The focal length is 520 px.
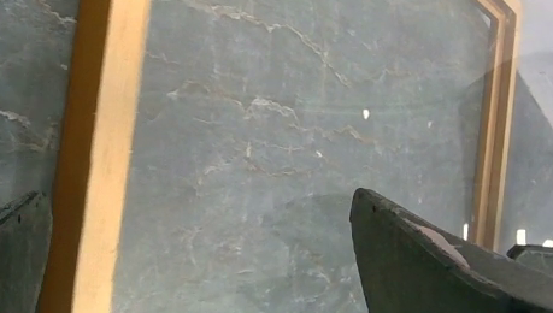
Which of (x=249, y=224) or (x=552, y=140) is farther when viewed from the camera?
(x=552, y=140)

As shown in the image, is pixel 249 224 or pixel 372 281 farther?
pixel 249 224

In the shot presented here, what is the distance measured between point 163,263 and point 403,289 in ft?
0.39

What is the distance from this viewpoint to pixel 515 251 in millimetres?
430

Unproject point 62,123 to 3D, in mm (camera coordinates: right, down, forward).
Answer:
(-72, -11, 166)

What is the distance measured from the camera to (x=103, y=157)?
0.17 metres

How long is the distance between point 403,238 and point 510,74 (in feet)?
1.54

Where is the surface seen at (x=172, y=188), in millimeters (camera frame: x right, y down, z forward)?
(-43, 13, 209)

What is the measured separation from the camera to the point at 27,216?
121mm

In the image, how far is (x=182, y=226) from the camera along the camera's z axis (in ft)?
0.70

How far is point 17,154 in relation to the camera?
0.508 ft

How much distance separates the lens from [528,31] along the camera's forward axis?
1.839 ft

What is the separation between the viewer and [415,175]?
1.295ft

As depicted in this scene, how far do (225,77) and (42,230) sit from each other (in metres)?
0.12

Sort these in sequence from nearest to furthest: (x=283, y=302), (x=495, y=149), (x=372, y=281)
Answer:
(x=372, y=281) → (x=283, y=302) → (x=495, y=149)

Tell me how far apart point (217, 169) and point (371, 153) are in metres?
0.14

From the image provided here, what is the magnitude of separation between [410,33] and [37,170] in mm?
281

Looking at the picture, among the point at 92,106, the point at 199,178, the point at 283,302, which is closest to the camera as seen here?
the point at 92,106

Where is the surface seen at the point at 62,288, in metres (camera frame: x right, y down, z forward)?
(-0.070, 0.043, 0.163)

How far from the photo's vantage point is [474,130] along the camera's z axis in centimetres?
48.7

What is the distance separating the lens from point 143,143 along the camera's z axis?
0.20m

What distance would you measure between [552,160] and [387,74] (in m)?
0.49
